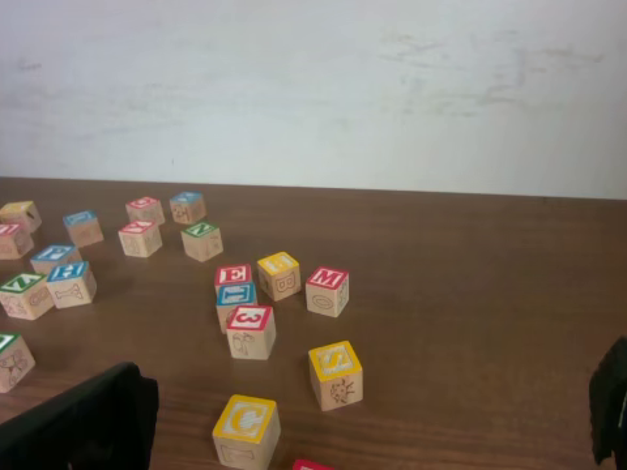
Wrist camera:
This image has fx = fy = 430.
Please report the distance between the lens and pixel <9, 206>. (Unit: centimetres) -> The camera is 54.9 centimetres from pixel <9, 206>.
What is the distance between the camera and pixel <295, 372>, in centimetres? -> Close to 32.6 centimetres.
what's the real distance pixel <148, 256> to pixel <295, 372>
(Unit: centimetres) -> Approximately 24.9 centimetres.
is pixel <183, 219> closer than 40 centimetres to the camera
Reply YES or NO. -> NO.
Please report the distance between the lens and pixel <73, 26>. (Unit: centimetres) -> It's roughly 59.4 centimetres from the lens.
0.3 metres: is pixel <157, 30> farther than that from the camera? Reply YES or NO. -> YES.
